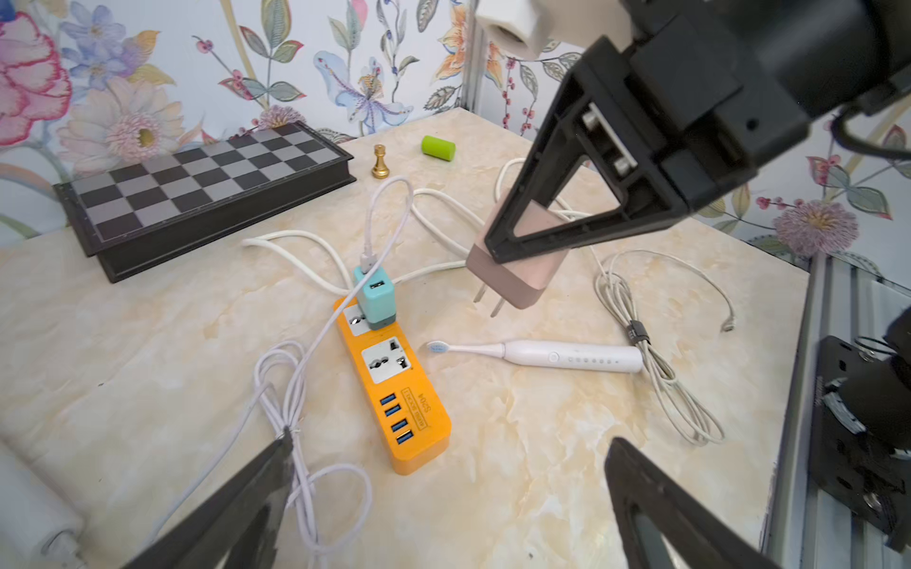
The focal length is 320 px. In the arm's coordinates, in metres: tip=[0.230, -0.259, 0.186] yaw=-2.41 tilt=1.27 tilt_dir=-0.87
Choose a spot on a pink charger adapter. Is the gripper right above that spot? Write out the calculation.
Pink charger adapter: pixel (518, 276)
Going straight down, the gripper lands at: (428, 554)
Gap right in the image ≈ 0.032 m
Gap up in the image ≈ 0.076 m
Image right, in the arm's axes = (cos(yaw), sin(yaw)) = (cos(-2.41), sin(-2.41)) = (-0.744, -0.668)
Image up, in the arm's axes = (-sin(yaw), cos(yaw)) = (0.668, -0.744)
Move = gap right × image right + gap up × image up = 0.032 × (-0.744, -0.668) + 0.076 × (0.668, -0.744) = (0.027, -0.078) m
Target = tip + move = (0.230, -0.259) + (0.027, -0.078) = (0.257, -0.337) m
Length of the move = √(0.027² + (-0.078)²) = 0.083 m
Lined up (within 0.02 m)? 0.083 ≥ 0.02, so no
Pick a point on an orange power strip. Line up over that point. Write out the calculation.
Orange power strip: pixel (432, 427)
Going straight down, the gripper lands at: (428, 554)
Gap right in the image ≈ -0.001 m
Gap up in the image ≈ 0.067 m
Image right, in the arm's axes = (cos(yaw), sin(yaw)) = (cos(-2.41), sin(-2.41)) = (-0.744, -0.668)
Image up, in the arm's axes = (-sin(yaw), cos(yaw)) = (0.668, -0.744)
Move = gap right × image right + gap up × image up = -0.001 × (-0.744, -0.668) + 0.067 × (0.668, -0.744) = (0.046, -0.049) m
Target = tip + move = (0.230, -0.259) + (0.046, -0.049) = (0.276, -0.308) m
Length of the move = √(0.046² + (-0.049)²) = 0.067 m
Already lined up (within 0.02 m)? 0.067 ≥ 0.02, so no
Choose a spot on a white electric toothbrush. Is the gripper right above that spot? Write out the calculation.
White electric toothbrush: pixel (568, 356)
Going straight down, the gripper lands at: (428, 554)
Gap right in the image ≈ 0.126 m
Gap up in the image ≈ 0.137 m
Image right, in the arm's axes = (cos(yaw), sin(yaw)) = (cos(-2.41), sin(-2.41)) = (-0.744, -0.668)
Image up, in the arm's axes = (-sin(yaw), cos(yaw)) = (0.668, -0.744)
Move = gap right × image right + gap up × image up = 0.126 × (-0.744, -0.668) + 0.137 × (0.668, -0.744) = (-0.002, -0.186) m
Target = tip + move = (0.230, -0.259) + (-0.002, -0.186) = (0.228, -0.445) m
Length of the move = √((-0.002)² + (-0.186)²) = 0.186 m
Lined up (within 0.02 m)? 0.186 ≥ 0.02, so no
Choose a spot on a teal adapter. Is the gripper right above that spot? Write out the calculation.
Teal adapter: pixel (376, 299)
Going straight down, the gripper lands at: (428, 554)
Gap right in the image ≈ -0.055 m
Gap up in the image ≈ 0.146 m
Image right, in the arm's axes = (cos(yaw), sin(yaw)) = (cos(-2.41), sin(-2.41)) = (-0.744, -0.668)
Image up, in the arm's axes = (-sin(yaw), cos(yaw)) = (0.668, -0.744)
Move = gap right × image right + gap up × image up = -0.055 × (-0.744, -0.668) + 0.146 × (0.668, -0.744) = (0.138, -0.072) m
Target = tip + move = (0.230, -0.259) + (0.138, -0.072) = (0.368, -0.331) m
Length of the move = √(0.138² + (-0.072)²) = 0.156 m
Lined up (within 0.02 m)? 0.156 ≥ 0.02, so no
